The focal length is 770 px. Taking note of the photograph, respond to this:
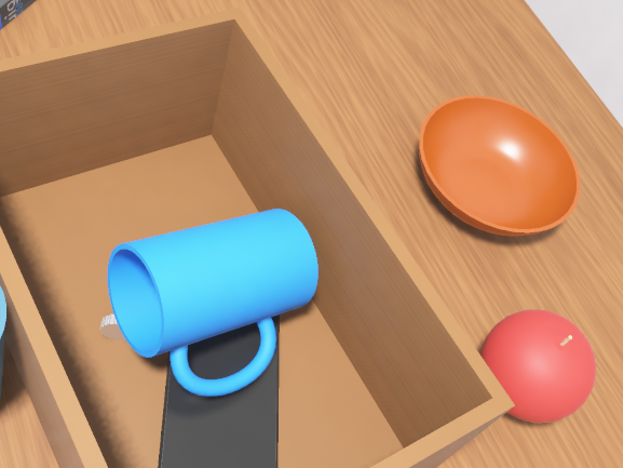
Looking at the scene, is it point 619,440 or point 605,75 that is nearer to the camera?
point 619,440

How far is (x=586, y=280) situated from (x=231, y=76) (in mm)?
316

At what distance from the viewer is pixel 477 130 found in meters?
0.65

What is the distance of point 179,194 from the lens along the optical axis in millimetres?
557

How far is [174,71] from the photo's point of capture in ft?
1.67

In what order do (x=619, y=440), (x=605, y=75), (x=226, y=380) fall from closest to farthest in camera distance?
(x=226, y=380), (x=619, y=440), (x=605, y=75)

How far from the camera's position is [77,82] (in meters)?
0.47

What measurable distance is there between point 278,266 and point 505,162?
0.28 metres

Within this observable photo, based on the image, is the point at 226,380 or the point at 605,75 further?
the point at 605,75

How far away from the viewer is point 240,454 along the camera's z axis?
45.8 cm

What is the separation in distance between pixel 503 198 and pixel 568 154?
0.06 m

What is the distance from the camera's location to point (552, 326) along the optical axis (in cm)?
49.3

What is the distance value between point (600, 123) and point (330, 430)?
0.41 meters

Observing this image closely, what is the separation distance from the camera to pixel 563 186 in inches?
24.40

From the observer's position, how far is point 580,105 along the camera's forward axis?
719 mm

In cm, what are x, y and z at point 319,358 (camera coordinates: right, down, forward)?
(0.5, 8.2, 51.3)

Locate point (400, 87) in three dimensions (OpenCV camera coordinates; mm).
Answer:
(77, -128, 676)

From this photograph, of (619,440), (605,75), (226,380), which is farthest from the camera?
(605,75)

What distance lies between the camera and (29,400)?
457mm

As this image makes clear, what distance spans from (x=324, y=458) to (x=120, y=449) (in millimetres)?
123

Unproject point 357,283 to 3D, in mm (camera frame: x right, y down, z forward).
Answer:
(28, 30, 474)

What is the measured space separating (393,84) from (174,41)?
9.71 inches
